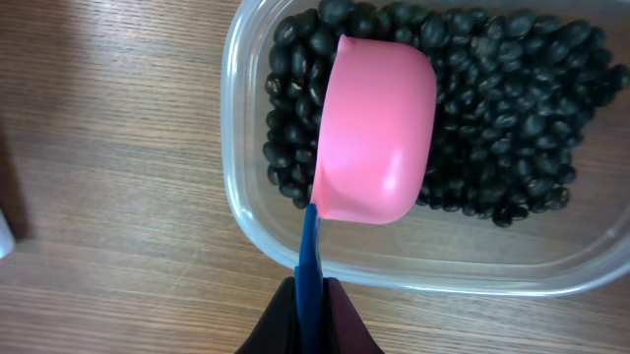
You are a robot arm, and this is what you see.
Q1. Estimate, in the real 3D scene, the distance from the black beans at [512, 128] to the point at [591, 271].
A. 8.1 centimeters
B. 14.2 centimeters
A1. B

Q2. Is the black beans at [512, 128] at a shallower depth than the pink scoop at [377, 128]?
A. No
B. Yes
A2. A

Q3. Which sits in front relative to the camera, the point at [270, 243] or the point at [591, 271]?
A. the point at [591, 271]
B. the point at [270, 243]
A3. B

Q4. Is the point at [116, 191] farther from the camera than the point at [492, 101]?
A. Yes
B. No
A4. A

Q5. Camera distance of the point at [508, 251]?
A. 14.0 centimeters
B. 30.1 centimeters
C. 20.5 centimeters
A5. C

